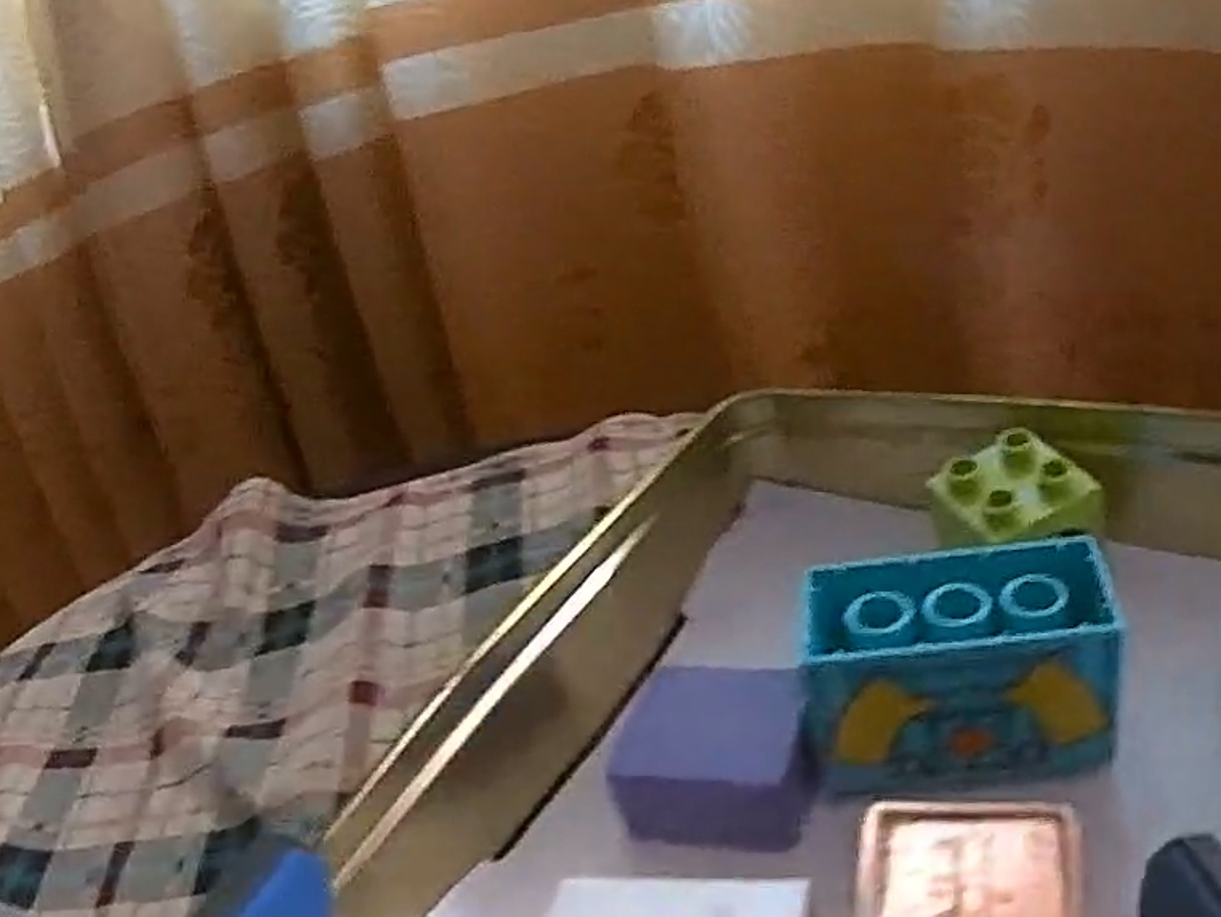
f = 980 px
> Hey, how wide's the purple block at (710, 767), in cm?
Probably around 4.2 cm.
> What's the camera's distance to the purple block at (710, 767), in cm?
Depth: 20.0 cm.
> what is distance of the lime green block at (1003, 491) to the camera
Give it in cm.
Maybe 22.0 cm.
